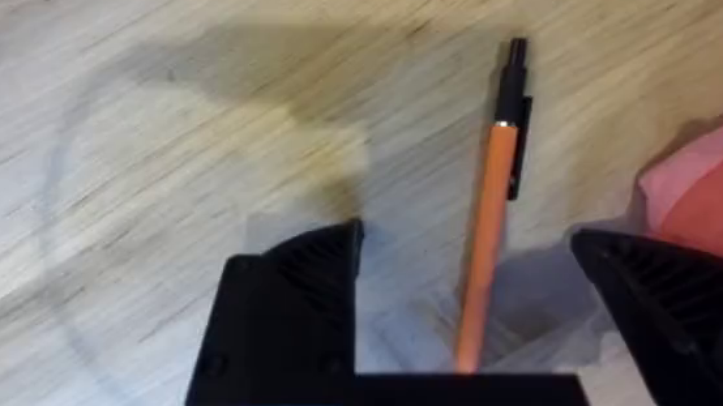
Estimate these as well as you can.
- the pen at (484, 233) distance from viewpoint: 0.20 m
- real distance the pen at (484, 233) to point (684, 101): 0.10 m
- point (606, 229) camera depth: 0.21 m
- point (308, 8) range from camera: 0.19 m
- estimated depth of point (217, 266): 0.20 m
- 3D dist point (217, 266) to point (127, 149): 0.06 m
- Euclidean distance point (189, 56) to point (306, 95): 0.05 m
